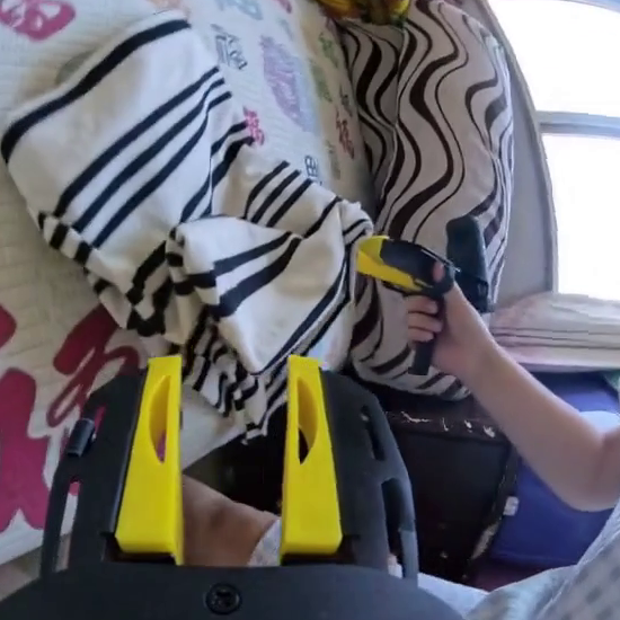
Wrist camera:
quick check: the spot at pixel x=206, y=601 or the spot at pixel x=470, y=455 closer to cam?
the spot at pixel x=206, y=601

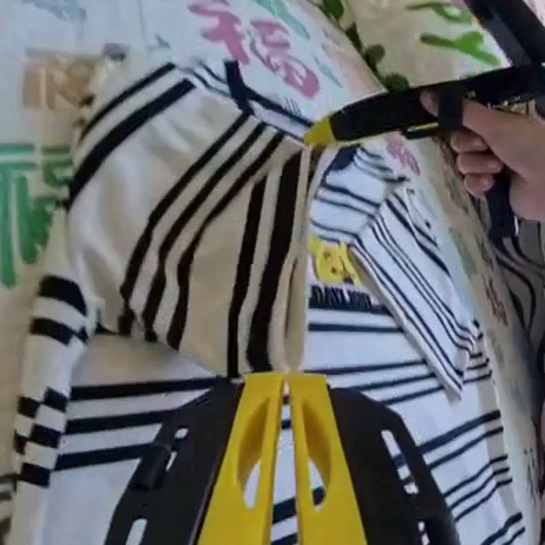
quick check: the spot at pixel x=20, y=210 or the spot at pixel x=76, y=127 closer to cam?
the spot at pixel x=20, y=210

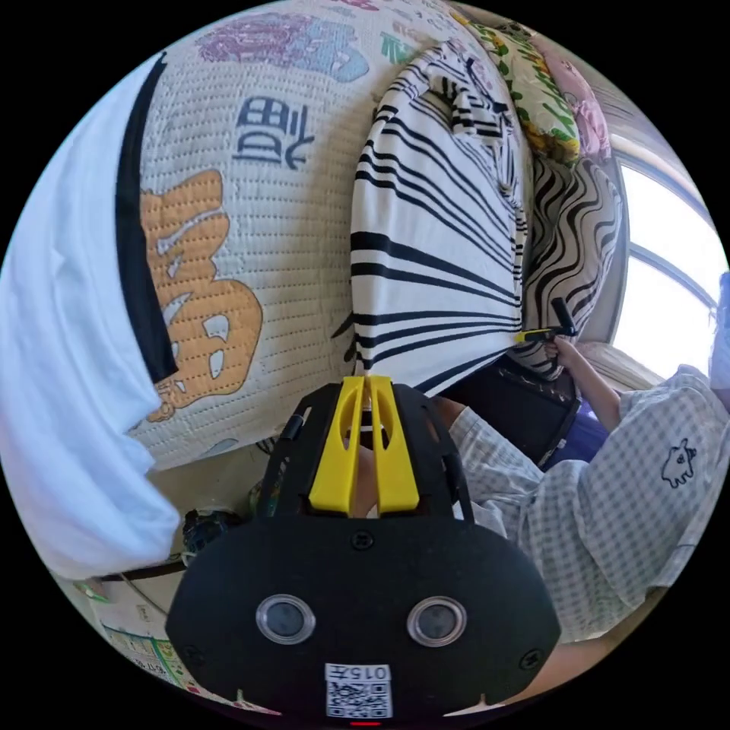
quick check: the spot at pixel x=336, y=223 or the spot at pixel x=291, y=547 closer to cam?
the spot at pixel x=291, y=547

